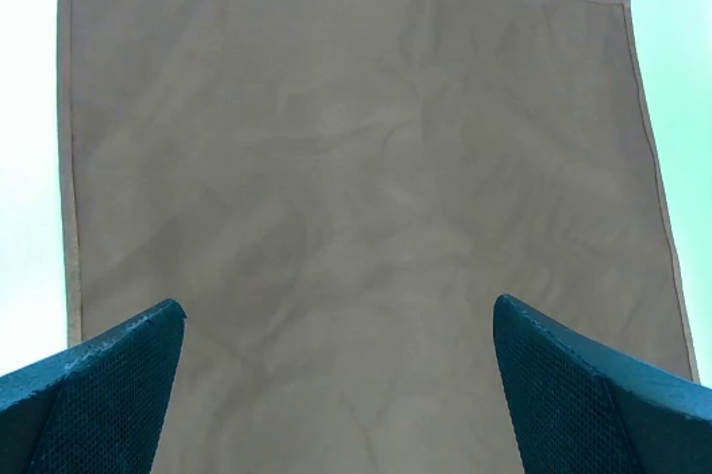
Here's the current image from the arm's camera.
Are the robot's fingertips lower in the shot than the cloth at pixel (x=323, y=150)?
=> Yes.
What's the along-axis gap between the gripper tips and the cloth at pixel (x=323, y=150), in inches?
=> It's 8.1 inches.
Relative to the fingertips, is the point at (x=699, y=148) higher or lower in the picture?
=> The point at (x=699, y=148) is higher in the picture.
